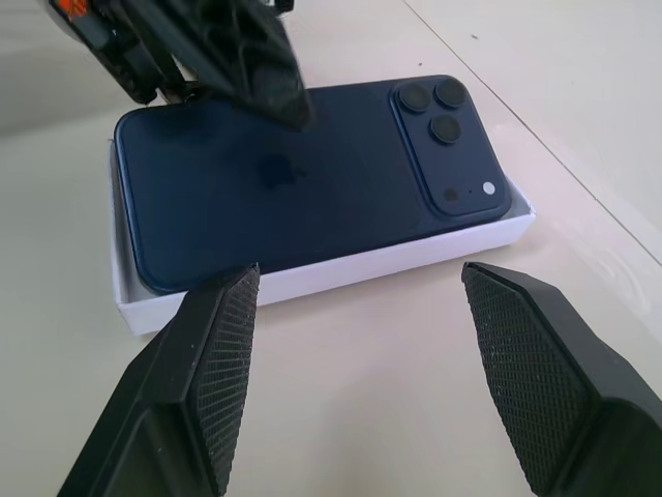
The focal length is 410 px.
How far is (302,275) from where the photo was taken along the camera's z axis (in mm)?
155

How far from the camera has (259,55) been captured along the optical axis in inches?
4.42

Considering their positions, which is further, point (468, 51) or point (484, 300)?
point (468, 51)

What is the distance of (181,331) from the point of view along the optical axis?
0.069m

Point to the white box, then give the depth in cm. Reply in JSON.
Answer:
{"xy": [309, 271], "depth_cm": 15.4}

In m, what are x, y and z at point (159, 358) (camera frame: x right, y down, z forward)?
(-0.026, 0.017, 0.065)

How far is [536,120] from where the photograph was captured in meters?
0.268

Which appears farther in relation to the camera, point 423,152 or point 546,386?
point 423,152

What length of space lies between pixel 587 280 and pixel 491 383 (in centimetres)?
13.9

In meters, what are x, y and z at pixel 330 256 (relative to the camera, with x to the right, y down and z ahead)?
(0.002, 0.003, 0.153)

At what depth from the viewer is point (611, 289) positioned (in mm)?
190

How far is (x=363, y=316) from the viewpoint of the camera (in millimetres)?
165

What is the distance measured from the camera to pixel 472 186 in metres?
0.173

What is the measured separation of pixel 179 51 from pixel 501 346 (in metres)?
0.110

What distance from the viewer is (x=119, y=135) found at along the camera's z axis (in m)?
0.158

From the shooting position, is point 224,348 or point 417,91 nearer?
point 224,348

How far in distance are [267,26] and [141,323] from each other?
0.349 feet

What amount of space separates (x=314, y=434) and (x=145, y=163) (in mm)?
116
